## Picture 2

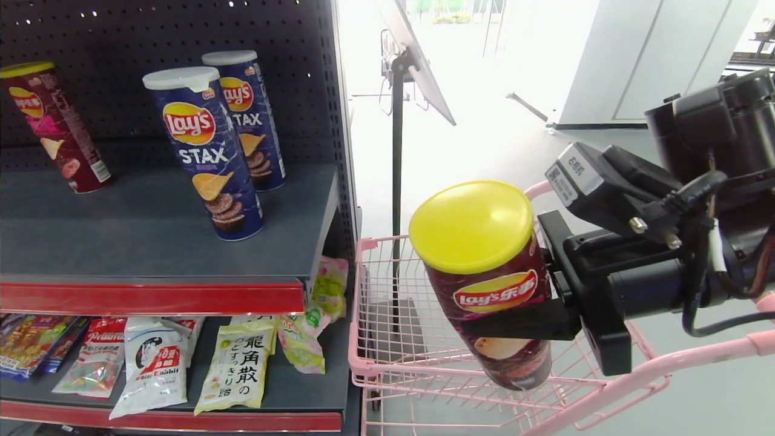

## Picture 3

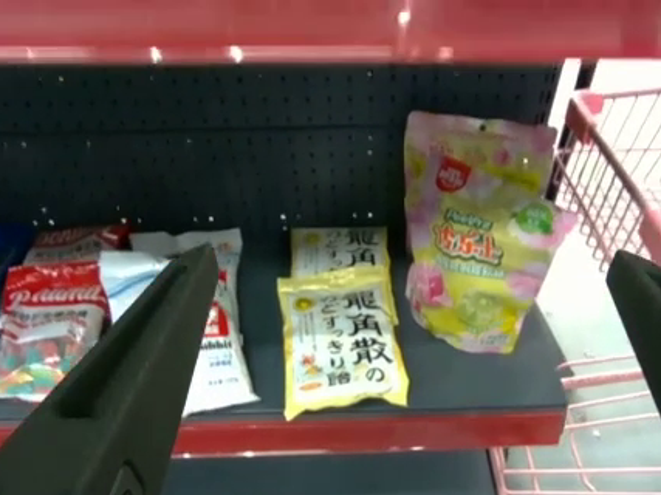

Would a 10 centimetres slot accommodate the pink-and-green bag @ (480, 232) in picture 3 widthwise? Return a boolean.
False
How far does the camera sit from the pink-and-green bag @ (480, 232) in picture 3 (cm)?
49.7 centimetres
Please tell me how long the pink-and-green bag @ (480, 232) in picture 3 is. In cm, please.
25.7 centimetres
